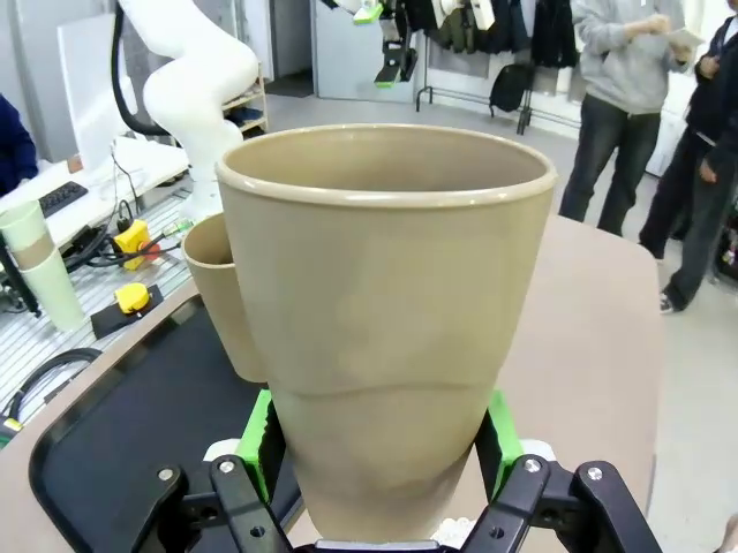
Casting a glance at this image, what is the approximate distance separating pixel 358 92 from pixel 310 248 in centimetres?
454.0

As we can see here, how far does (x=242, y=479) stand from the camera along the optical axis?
95mm

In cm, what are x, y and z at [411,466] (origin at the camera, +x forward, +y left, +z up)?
(10.9, -1.1, -4.9)

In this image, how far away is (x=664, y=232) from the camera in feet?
5.978

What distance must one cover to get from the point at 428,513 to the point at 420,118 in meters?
3.918

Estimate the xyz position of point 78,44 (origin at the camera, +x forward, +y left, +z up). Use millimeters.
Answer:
(684, 684, 570)

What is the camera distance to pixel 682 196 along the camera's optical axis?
5.342ft

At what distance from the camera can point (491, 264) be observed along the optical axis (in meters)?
0.074

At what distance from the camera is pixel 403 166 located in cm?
12.9

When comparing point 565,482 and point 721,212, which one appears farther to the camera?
point 721,212

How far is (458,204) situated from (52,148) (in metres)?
3.119

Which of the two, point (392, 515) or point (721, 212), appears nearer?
point (392, 515)

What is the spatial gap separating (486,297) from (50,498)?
0.435 m

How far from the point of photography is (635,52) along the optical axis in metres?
1.181

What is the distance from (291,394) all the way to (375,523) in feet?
0.216

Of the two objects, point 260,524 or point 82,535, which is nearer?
point 260,524

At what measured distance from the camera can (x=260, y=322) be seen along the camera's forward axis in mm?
90

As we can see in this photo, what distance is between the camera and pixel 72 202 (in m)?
0.893

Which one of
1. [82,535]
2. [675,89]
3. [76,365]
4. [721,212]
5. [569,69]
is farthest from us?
[569,69]

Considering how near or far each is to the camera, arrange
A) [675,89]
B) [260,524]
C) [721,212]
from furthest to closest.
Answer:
[675,89] > [721,212] > [260,524]

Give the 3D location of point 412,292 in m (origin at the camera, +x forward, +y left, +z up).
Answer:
(0.073, -0.007, -0.001)

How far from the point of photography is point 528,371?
0.420 metres

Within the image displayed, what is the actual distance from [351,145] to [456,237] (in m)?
0.073
